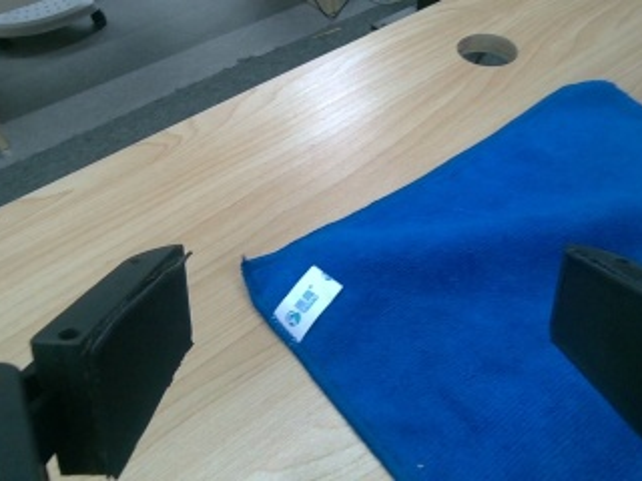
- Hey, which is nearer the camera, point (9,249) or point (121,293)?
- point (121,293)
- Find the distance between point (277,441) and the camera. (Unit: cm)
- 19.3 cm
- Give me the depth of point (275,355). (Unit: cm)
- 21.7 cm
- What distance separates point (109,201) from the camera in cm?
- 28.5 cm
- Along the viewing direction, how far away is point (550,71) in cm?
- 34.0 cm
